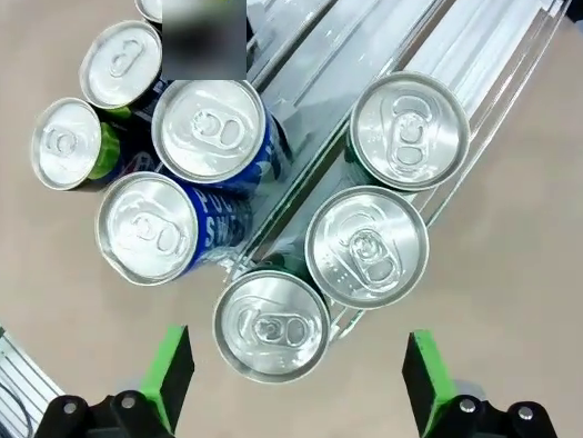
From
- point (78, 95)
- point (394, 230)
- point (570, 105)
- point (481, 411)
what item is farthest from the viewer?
point (78, 95)

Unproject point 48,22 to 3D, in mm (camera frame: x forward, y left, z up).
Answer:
(328, 254, 207)

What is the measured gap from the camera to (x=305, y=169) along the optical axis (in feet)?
0.991

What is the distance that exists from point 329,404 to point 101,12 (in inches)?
16.39

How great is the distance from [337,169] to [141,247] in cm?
17.1

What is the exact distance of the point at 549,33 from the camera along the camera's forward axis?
0.282 metres

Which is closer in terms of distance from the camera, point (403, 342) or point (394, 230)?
point (394, 230)

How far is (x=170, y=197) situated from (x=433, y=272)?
0.216 meters

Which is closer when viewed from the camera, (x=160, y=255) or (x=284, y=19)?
(x=160, y=255)

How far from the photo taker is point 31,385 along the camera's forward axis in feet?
1.589

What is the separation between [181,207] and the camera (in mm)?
169

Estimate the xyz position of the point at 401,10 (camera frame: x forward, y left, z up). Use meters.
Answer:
(0.291, -0.091, 0.173)

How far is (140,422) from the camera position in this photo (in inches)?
3.29

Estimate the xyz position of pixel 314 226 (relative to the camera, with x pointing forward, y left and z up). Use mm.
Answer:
(164, -10, -3)

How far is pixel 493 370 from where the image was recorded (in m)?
0.295

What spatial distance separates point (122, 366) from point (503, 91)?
0.411 metres

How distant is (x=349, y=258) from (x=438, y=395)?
0.077 meters

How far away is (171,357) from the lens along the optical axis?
0.387ft

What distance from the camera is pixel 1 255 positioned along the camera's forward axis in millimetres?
338

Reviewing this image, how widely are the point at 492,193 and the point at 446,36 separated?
0.441 ft

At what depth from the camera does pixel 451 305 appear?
29.8 cm

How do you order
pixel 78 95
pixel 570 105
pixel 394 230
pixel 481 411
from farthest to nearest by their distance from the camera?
pixel 78 95, pixel 570 105, pixel 394 230, pixel 481 411

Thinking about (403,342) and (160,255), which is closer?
(160,255)
